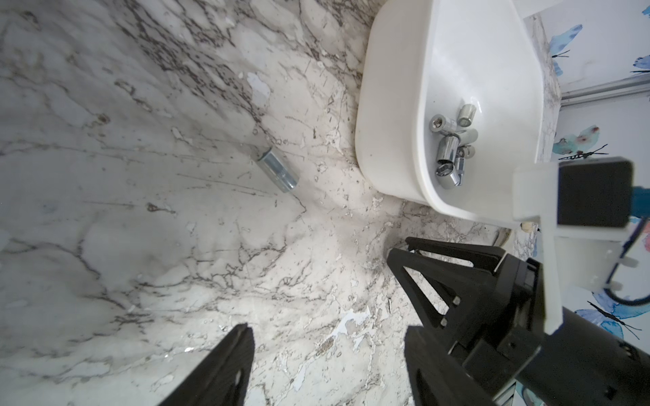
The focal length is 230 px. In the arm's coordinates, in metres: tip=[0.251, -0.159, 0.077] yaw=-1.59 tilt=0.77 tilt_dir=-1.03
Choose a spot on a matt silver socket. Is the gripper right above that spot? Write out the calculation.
Matt silver socket: at (468, 110)
Where the gripper would land: (262, 283)
Error right in the picture ≈ 0.243 m
Error up in the picture ≈ 0.139 m
Picture right, in the arm's axes = (cos(yaw), sin(yaw)) = (cos(-1.59), sin(-1.59)) = (-0.019, -1.000)
Picture up, in the arm's axes = (-sin(yaw), cos(yaw)) = (1.000, -0.019)
Move = error right * picture right + error up * picture up = 0.243 * (-0.019, -1.000) + 0.139 * (1.000, -0.019) = (0.134, -0.246) m
Target = tip + move = (0.251, -0.159) + (0.134, -0.246) = (0.385, -0.405) m
Distance to move = sqrt(0.134^2 + (-0.246)^2) = 0.280 m
Lined up (within 0.02 m)? 0.280 >= 0.02, so no
